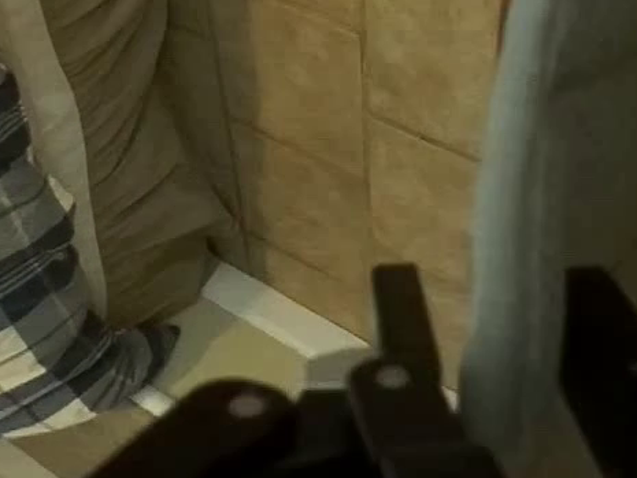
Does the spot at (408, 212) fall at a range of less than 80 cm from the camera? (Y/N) N
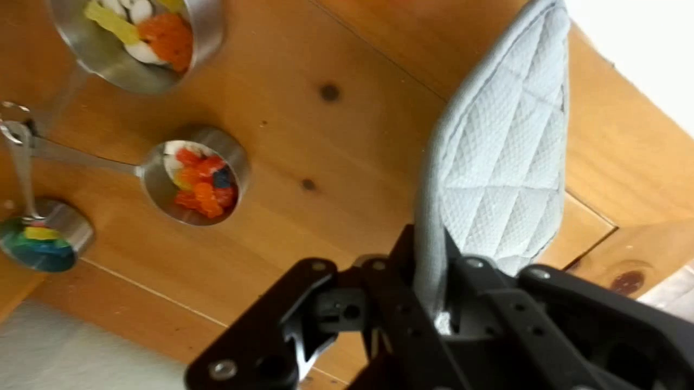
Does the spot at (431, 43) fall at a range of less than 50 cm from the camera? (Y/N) Y
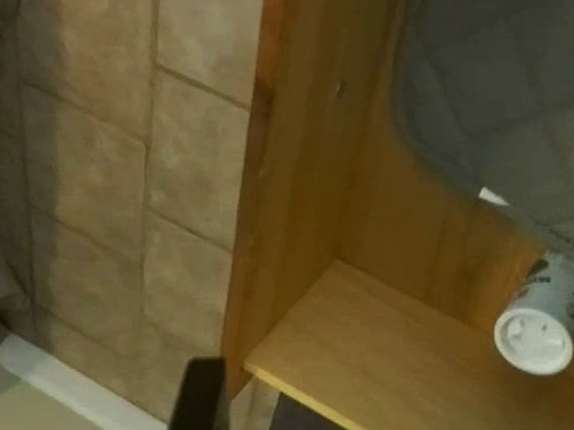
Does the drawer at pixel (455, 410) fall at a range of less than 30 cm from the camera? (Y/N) N
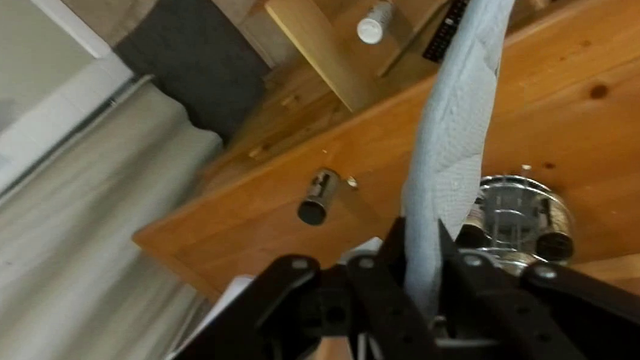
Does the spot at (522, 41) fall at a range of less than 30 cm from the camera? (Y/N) N
